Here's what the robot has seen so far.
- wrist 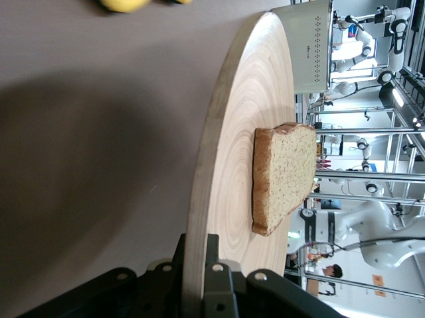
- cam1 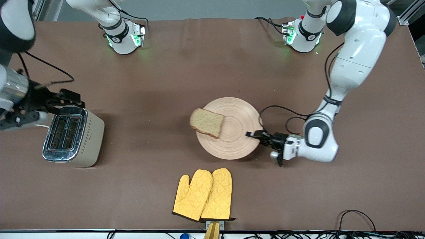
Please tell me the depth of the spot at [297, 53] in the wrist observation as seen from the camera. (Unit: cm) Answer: 75.3 centimetres.
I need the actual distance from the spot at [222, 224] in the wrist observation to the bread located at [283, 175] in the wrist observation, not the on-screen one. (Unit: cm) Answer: 11.1 centimetres.
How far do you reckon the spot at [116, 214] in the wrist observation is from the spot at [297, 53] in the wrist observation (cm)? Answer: 72.0 centimetres.
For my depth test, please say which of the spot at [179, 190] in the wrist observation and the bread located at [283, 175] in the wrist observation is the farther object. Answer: The spot at [179, 190] in the wrist observation.
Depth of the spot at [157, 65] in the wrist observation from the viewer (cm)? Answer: 28.0 centimetres.
